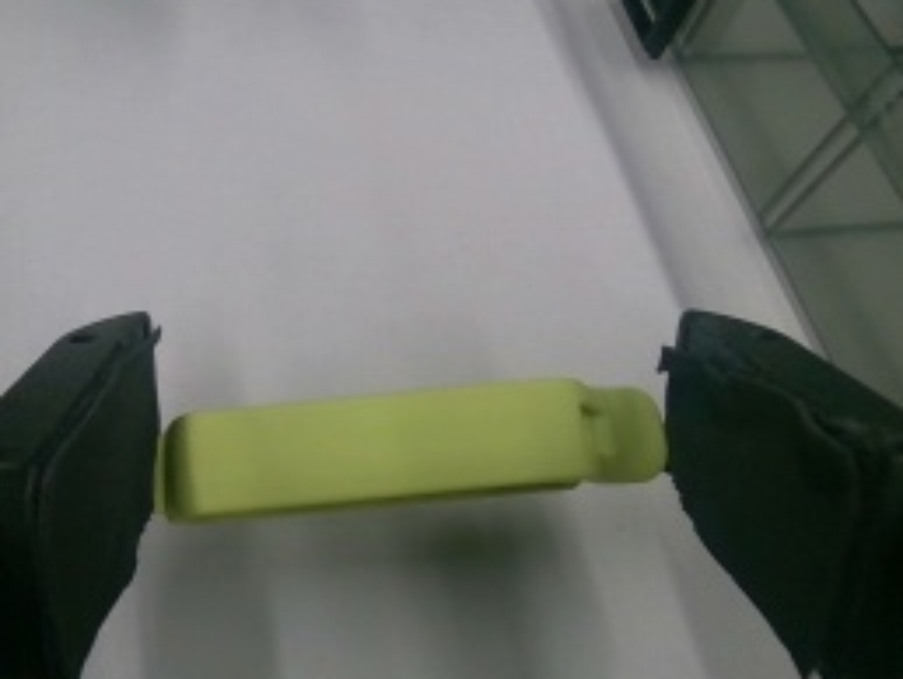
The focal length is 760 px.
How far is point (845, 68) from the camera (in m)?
0.12
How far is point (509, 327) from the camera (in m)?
0.14
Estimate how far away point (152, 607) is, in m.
0.11
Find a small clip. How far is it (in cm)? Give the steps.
Position in the image: (397, 449)
Edge pixels: (159, 469), (661, 423)
Span in the image = sqrt((661 - 159)^2 + (469 - 423)^2) = 504 px
Real span ≈ 5.6 cm
Depth = focal length * real span / span in the image = 760 * 5.6 / 504 = 8.4 cm
